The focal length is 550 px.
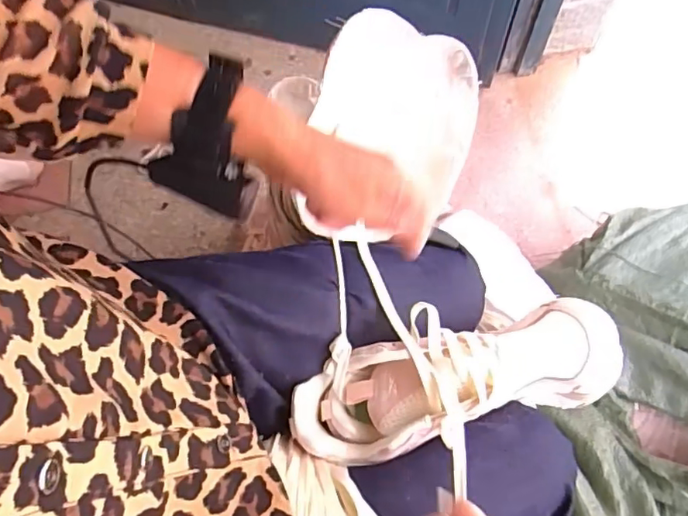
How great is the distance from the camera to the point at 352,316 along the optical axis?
440mm

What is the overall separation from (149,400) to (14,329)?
0.11 m

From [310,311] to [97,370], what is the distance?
0.642 ft

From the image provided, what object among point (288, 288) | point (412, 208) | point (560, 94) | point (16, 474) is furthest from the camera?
point (560, 94)

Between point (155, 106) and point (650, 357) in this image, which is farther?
point (650, 357)

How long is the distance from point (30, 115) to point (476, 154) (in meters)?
0.84

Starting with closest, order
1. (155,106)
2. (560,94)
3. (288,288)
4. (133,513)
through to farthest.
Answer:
1. (133,513)
2. (155,106)
3. (288,288)
4. (560,94)

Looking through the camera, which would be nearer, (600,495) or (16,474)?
(16,474)

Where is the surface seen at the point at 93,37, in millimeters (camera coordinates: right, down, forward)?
(-133, -117, 292)

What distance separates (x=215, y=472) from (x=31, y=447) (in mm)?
151

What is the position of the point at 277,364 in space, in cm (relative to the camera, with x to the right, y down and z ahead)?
(-5.2, 8.4, 43.6)

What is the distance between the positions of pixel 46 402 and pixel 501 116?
0.99 metres

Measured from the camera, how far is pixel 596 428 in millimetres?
644

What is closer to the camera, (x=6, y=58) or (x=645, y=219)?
(x=6, y=58)

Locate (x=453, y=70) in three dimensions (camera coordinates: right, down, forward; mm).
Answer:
(104, -178, 523)

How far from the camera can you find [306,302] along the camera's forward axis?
44.2cm

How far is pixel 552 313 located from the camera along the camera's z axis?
0.42 m

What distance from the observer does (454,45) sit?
501 millimetres

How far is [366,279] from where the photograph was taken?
0.45 m

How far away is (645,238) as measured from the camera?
2.535ft

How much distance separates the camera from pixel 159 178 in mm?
373

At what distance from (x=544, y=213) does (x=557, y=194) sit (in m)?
0.05

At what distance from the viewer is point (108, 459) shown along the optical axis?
0.782 feet
